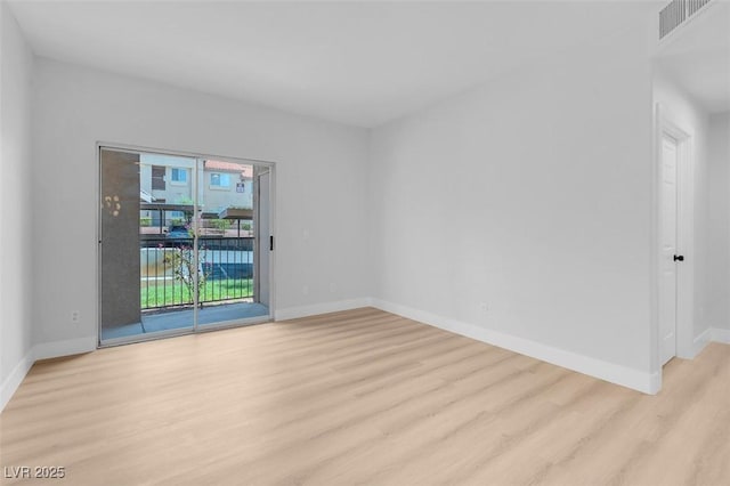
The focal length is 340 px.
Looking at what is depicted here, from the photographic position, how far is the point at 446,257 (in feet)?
14.6

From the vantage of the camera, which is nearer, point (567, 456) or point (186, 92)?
point (567, 456)

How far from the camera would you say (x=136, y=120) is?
385 cm

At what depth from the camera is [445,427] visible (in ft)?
7.25

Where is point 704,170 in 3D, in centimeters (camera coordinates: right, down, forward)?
(386, -82, 384)

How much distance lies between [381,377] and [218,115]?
12.3 ft

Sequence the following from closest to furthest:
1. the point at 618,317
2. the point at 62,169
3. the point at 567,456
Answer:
1. the point at 567,456
2. the point at 618,317
3. the point at 62,169

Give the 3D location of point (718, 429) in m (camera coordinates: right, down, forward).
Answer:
(2.29, 1.21, 2.19)

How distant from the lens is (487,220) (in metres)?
3.90

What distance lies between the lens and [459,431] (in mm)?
2160

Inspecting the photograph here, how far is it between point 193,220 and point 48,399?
234cm

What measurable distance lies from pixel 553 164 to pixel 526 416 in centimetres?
228

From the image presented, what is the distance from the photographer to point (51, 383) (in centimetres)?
283

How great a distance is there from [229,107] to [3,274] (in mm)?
2936

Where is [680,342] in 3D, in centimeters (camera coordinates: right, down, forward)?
(323, 102, 346)

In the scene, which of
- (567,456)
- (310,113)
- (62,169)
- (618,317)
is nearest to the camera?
(567,456)

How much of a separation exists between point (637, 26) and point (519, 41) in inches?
33.9

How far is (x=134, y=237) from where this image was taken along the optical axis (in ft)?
14.6

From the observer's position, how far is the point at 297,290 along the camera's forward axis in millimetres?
5059

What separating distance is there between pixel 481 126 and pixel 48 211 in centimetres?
470

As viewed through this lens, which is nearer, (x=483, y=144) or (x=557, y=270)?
(x=557, y=270)

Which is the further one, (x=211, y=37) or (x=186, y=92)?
(x=186, y=92)

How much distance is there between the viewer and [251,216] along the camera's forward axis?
5.44 metres
